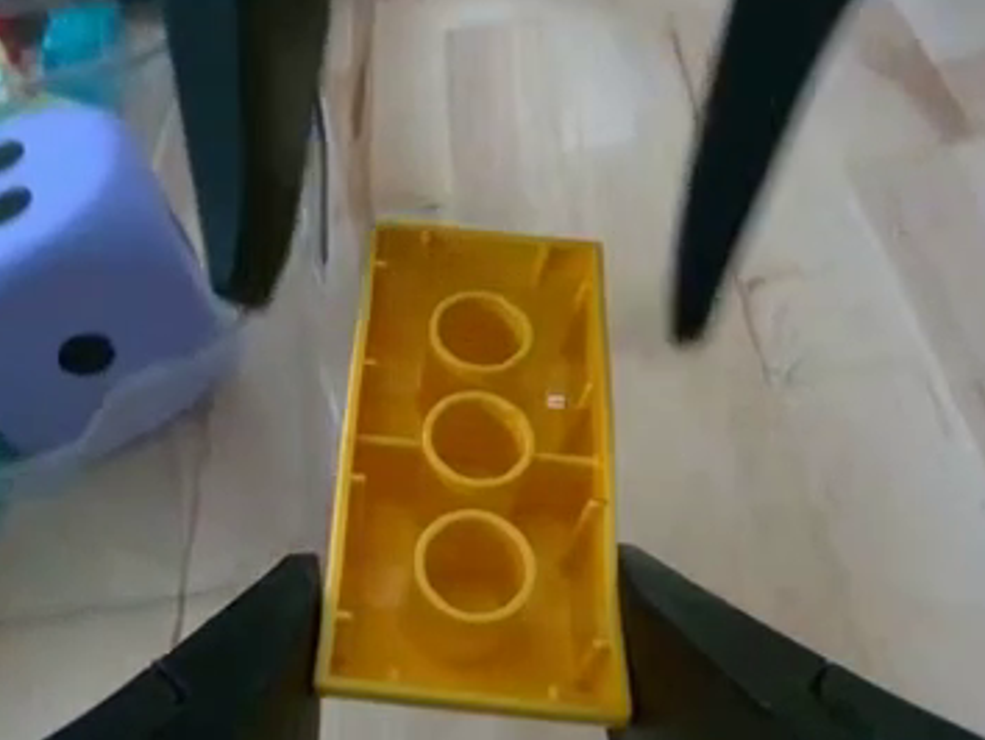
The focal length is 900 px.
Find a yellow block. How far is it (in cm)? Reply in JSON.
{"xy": [471, 463], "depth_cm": 11.1}
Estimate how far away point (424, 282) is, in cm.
12.0
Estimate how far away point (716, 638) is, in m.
0.080
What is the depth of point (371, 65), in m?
0.410
